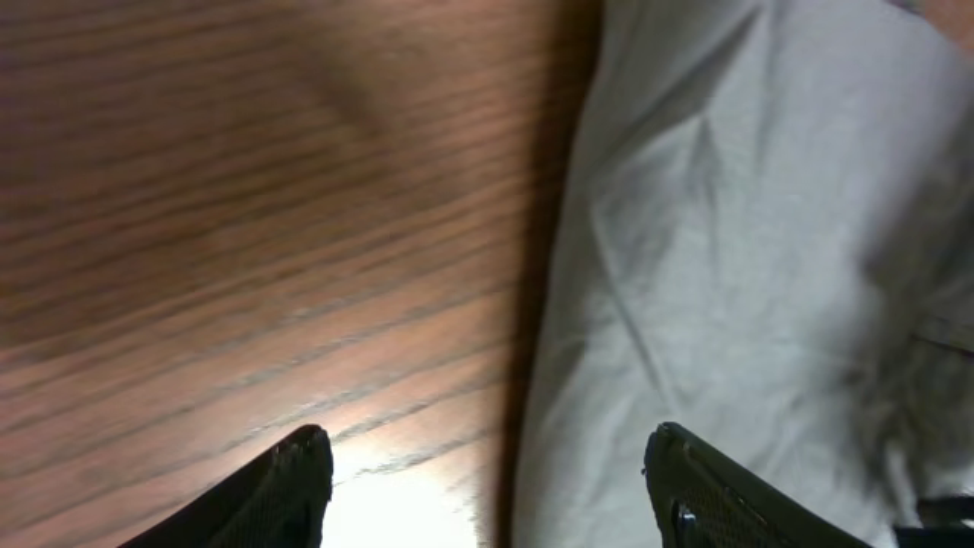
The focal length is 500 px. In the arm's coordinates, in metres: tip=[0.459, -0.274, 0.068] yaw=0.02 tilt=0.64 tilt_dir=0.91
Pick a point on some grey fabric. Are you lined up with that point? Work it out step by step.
Grey fabric: pixel (776, 108)
Going straight down, the gripper lands at: (391, 381)
Gap right in the picture: about 0.179 m
Gap up in the picture: about 0.117 m
Picture right, in the arm's axes = (cos(yaw), sin(yaw)) = (cos(0.02), sin(0.02)) = (1.000, 0.020)
Picture up, in the arm's axes = (-sin(yaw), cos(yaw)) = (-0.020, 1.000)
Move = gap right * picture right + gap up * picture up = 0.179 * (1.000, 0.020) + 0.117 * (-0.020, 1.000) = (0.177, 0.121) m
New position = tip + move = (0.459, -0.274) + (0.177, 0.121) = (0.636, -0.153) m
Distance to move = sqrt(0.177^2 + 0.121^2) = 0.214 m
Lined up (within 0.02 m)? 0.214 >= 0.02, so no
